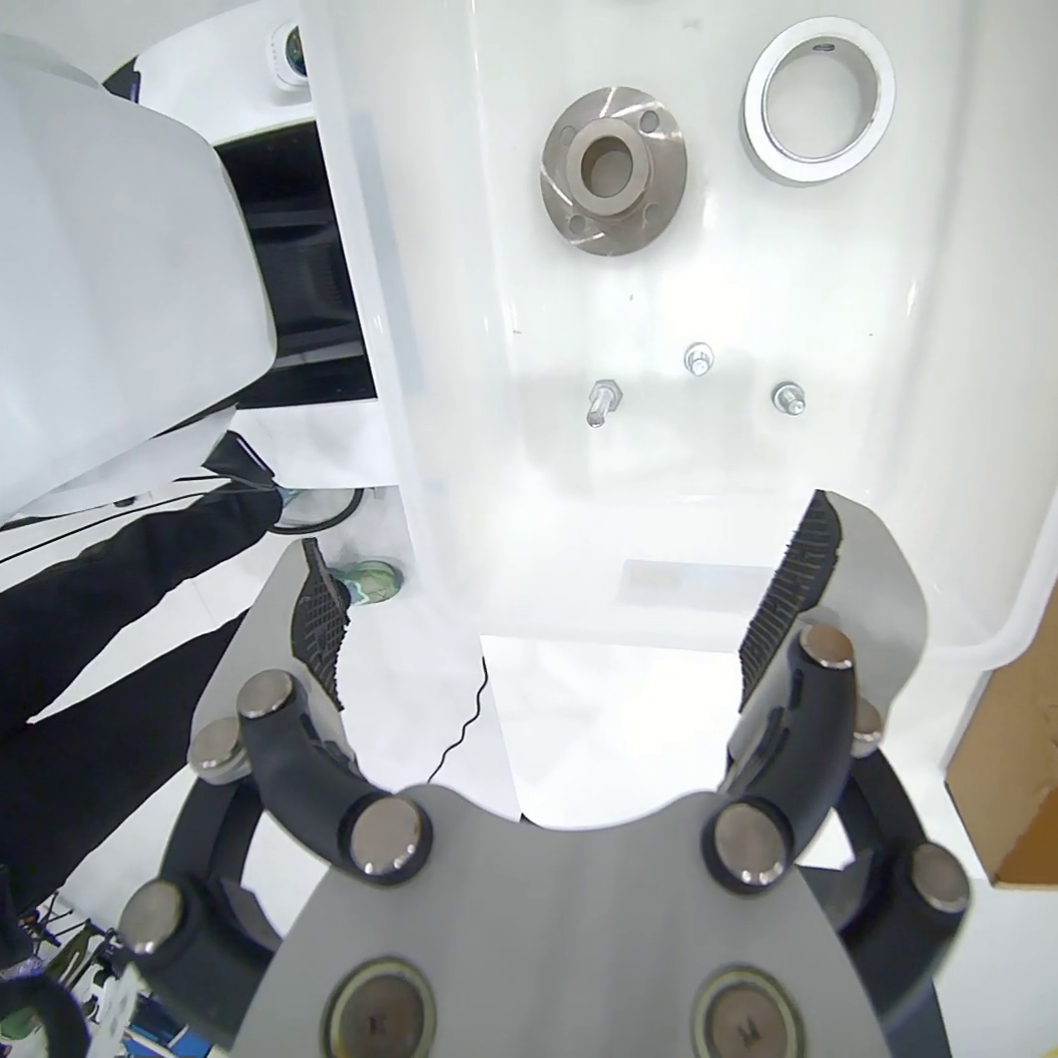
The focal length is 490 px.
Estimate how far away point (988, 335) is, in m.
0.182
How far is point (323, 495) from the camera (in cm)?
110.7
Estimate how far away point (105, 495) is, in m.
0.259
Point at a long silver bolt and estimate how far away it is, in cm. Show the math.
Pixel: (603, 398)
Endpoints: (591, 426), (613, 380)
Span in pixels = sqrt((613 - 591)^2 + (426 - 380)^2) = 51 px
Physical span ≈ 2.4 cm
Depth = focal length * physical span / span in pixels = 490 * 2.4 / 51 = 23.1 cm
